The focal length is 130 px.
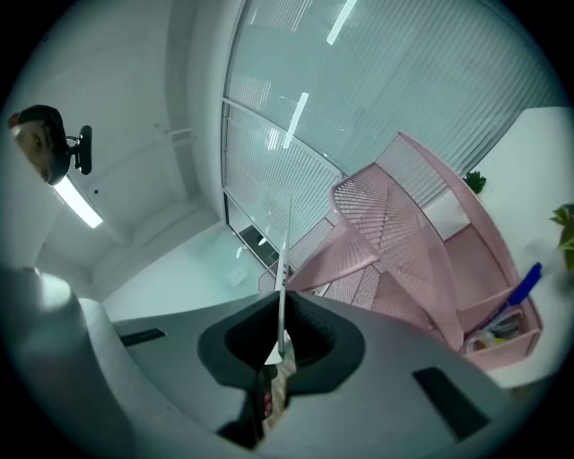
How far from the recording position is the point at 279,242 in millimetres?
1395

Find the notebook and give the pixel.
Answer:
(285, 261)

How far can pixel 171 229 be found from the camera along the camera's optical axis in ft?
6.708

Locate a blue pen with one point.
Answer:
(523,289)

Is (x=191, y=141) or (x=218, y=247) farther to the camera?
(x=218, y=247)

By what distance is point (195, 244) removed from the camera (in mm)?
2002

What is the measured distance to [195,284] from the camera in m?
1.686

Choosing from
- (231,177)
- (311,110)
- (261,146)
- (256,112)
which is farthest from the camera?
(231,177)

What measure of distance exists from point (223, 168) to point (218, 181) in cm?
27.9

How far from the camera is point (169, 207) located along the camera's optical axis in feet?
7.277

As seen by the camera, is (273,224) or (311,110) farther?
(273,224)

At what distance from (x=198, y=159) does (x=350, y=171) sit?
2.184 m

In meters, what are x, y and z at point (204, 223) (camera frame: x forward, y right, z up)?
(2.301, -1.570, 0.043)

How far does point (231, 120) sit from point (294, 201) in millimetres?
894

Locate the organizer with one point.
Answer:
(404, 241)

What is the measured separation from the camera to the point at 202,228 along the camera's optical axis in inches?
88.11

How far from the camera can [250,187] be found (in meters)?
1.258

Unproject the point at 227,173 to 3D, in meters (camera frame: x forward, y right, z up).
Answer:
(1.433, -0.699, 0.608)

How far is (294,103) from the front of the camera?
1.853 feet

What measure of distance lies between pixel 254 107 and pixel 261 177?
1.727 feet
